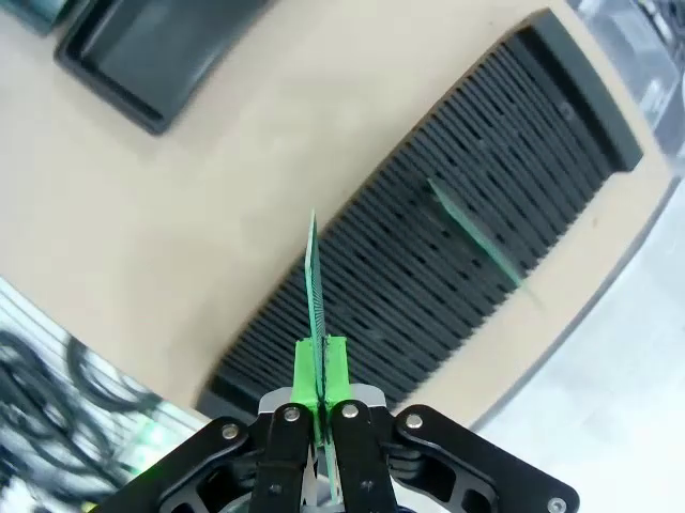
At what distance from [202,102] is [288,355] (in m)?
0.238

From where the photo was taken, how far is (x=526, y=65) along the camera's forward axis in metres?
0.283

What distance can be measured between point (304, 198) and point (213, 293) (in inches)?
4.80

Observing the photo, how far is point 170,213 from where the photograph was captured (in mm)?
316

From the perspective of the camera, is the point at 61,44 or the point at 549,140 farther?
the point at 549,140

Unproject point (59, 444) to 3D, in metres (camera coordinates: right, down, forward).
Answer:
(-0.530, 0.335, 0.530)

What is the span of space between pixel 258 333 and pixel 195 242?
10.1 cm

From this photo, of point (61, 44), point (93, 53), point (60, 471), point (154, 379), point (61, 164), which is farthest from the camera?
point (60, 471)

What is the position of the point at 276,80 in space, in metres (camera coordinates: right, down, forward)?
(-0.054, -0.151, 0.290)

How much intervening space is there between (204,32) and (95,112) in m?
0.119

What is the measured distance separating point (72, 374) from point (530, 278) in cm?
66.9

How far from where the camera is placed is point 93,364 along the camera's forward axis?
51.1 cm

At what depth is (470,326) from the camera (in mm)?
372

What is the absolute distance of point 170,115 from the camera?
259mm

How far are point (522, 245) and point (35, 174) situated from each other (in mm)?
477

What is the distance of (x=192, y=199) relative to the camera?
0.314m

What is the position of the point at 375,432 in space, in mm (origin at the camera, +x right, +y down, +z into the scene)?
(9, 45, 97)

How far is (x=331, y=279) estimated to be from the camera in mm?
334

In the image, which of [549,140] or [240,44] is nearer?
[240,44]

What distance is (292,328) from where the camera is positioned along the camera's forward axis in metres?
0.345

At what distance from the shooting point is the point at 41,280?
0.316 m

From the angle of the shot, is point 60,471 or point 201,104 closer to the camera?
point 201,104

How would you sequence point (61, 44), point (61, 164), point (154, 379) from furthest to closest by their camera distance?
point (154, 379), point (61, 164), point (61, 44)
